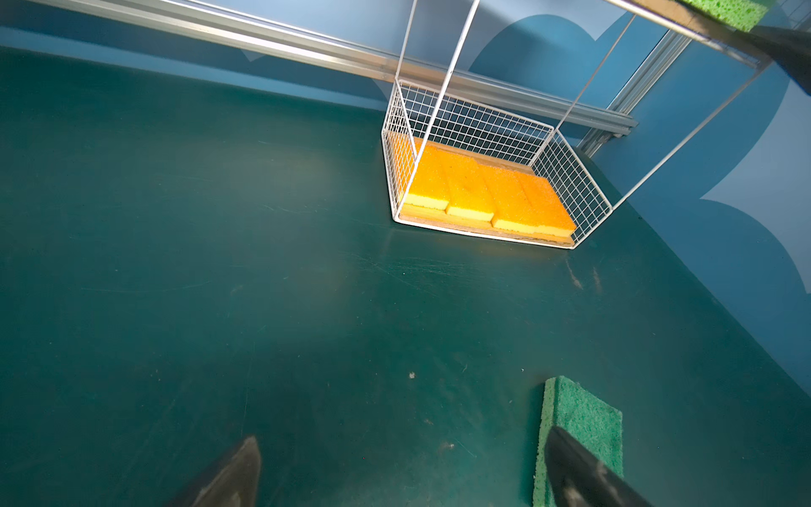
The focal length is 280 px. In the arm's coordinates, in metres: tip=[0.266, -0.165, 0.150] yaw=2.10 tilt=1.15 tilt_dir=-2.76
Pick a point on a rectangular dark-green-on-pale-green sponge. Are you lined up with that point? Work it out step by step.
Rectangular dark-green-on-pale-green sponge: at (575, 410)
Spot straight below the gripper: (338, 464)
Error right in the image ≈ 0.213 m
Error up in the image ≈ 0.043 m
Image right, in the arm's axes = (cos(yaw), sin(yaw)) = (cos(2.10), sin(2.10)) = (-0.505, 0.863)
Image up, in the arm's axes = (-sin(yaw), cos(yaw)) = (-0.863, -0.505)
Move = error right × image right + error up × image up = 0.213 × (-0.505, 0.863) + 0.043 × (-0.863, -0.505) = (-0.145, 0.162) m
Goal = tip + move = (0.266, -0.165) + (-0.145, 0.162) = (0.121, -0.003) m
Length of the move = √((-0.145)² + 0.162²) = 0.217 m
Lined up (within 0.02 m)? 0.217 ≥ 0.02, so no
